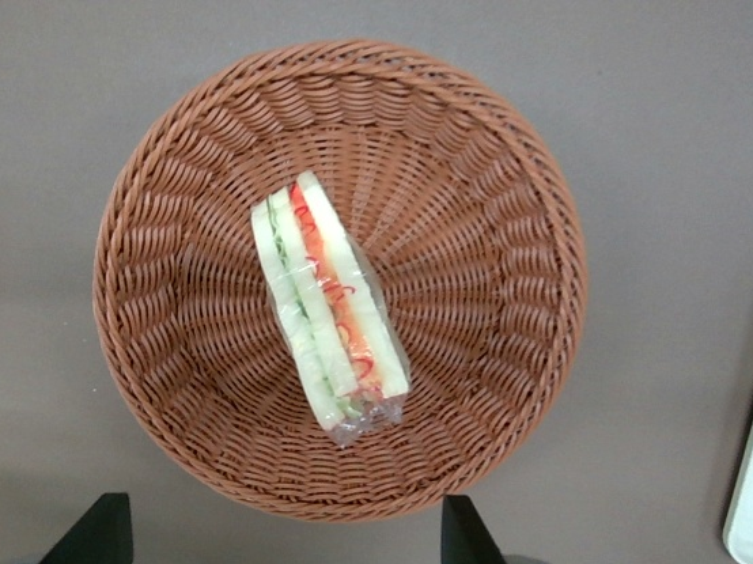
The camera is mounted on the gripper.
Prompt: is a 20cm opening between the fingers wide enough for the basket at (x=165, y=260)? Yes or no?
Response: no

Prompt: What horizontal direction, left or right, takes the wrapped sandwich to the basket at (x=165, y=260) in this picture?
Response: left

